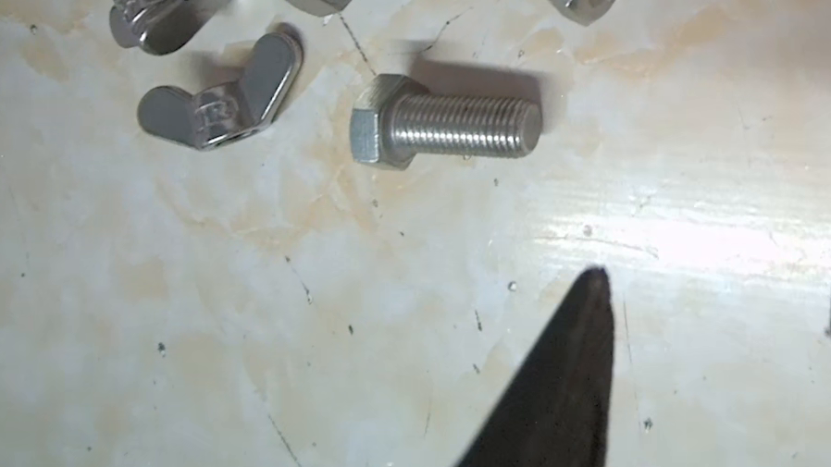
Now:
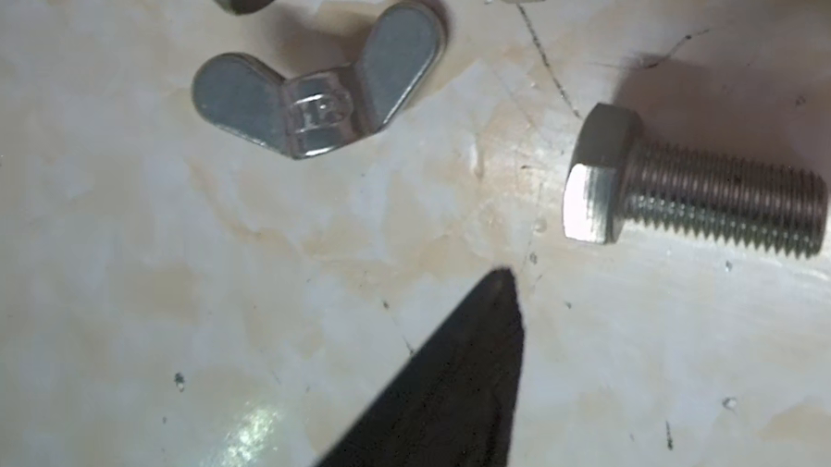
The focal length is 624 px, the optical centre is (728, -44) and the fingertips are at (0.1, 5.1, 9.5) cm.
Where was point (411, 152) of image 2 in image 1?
[290, 141]
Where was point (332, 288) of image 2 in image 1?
[252, 253]
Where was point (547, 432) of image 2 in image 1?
[402, 336]
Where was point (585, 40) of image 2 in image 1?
[386, 38]
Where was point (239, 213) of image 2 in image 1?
[188, 210]
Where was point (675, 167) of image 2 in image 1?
[424, 108]
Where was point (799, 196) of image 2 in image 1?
[505, 114]
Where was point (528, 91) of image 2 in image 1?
[357, 81]
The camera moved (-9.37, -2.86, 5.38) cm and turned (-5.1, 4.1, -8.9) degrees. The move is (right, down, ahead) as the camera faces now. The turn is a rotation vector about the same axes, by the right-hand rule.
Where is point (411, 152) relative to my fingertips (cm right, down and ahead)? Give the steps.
In image 1: (290, 141)
Lens distortion: small
Corrected for the turn = (290, 141) rotated by (5.1, -4.1, 8.9) degrees = (208, 15)
Shift in x = 208 − 411 = -203 px
Pixels from centre = 208 − 728 = -520 px
Depth = (focal length × move right − pixels from centre × move ahead) / shift = (624 × (-9.37) − (-520) × 5.38) / (-203) = (-5846.88 − (-2797.6)) / (-203) = -3049.28 / (-203) = 15.0 cm
Right of the camera ≈ -7.6 cm
Down from the camera ≈ 4.4 cm
Offset = (right, down, depth) − fingertips = (-7.6, 4.4, 15.0) − (0.1, 5.1, 9.5) = (-7.7, -0.7, 5.5) cm
Is that point where the fingertips would close? no
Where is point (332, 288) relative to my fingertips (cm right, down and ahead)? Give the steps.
In image 1: (252, 253)
Lens distortion: small
Corrected for the turn = (252, 253) rotated by (5.1, -4.1, 8.9) degrees = (157, 122)
Shift in x = 157 − 332 = -175 px
Pixels from centre = 157 − 728 = -571 px
Depth = (focal length × move right − pixels from centre × move ahead) / shift = (624 × (-9.37) − (-571) × 5.38) / (-175) = (-5846.88 − (-3071.98)) / (-175) = -2774.9 / (-175) = 15.9 cm
Right of the camera ≈ -10.1 cm
Down from the camera ≈ 7.9 cm
Offset = (right, down, depth) − fingertips = (-10.1, 7.9, 15.9) − (0.1, 5.1, 9.5) = (-10.2, 2.8, 6.4) cm
Is that point where the fingertips would close? no
